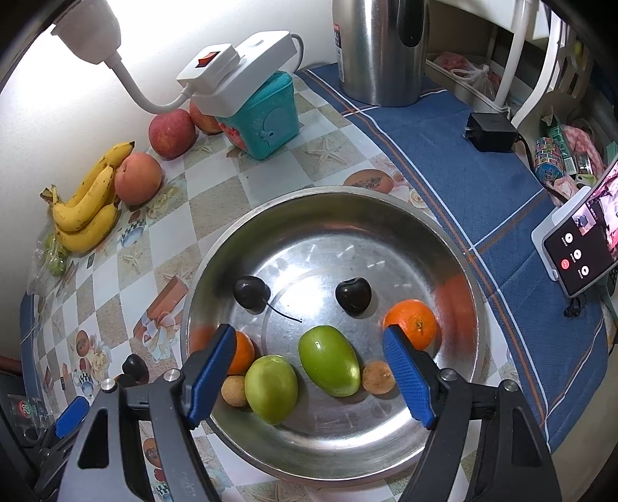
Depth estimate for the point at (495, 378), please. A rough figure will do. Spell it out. One hundred thirty-nine millimetres.
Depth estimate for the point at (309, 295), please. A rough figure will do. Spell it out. One hundred ninety-one millimetres.
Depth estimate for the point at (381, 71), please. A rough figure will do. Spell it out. Two hundred twelve millimetres.
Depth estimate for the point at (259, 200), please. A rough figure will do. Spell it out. Two hundred twenty-seven millimetres.
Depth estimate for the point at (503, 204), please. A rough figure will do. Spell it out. One hundred eighty-seven millimetres.
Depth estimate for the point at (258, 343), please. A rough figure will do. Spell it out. One hundred eighty-four millimetres.
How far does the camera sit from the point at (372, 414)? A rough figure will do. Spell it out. One hundred fifty-three millimetres.
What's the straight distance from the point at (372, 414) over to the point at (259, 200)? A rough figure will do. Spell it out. Two hundred eighteen millimetres.
